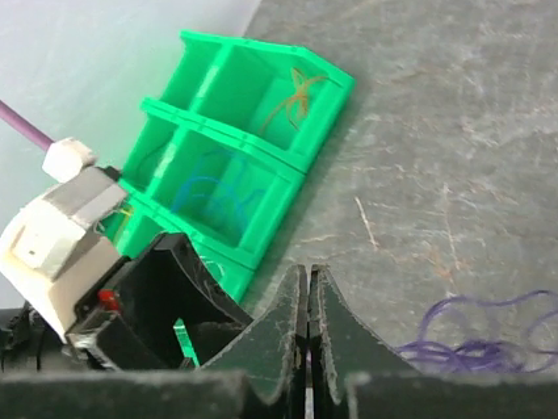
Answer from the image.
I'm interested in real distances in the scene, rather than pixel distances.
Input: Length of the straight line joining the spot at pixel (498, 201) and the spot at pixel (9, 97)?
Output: Roughly 62.3 centimeters
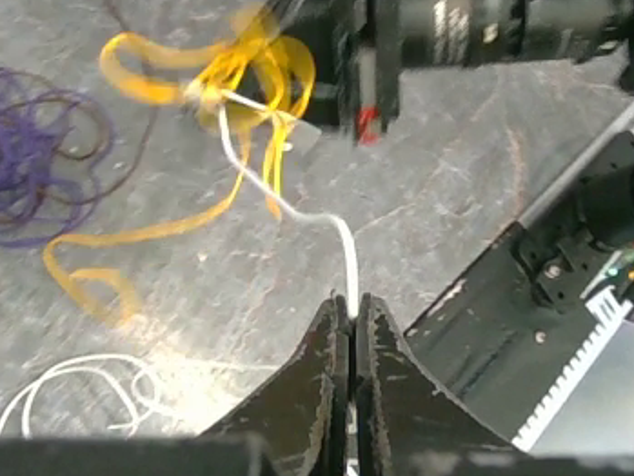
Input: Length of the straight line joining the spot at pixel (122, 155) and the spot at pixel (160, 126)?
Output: Roughly 3.1 centimeters
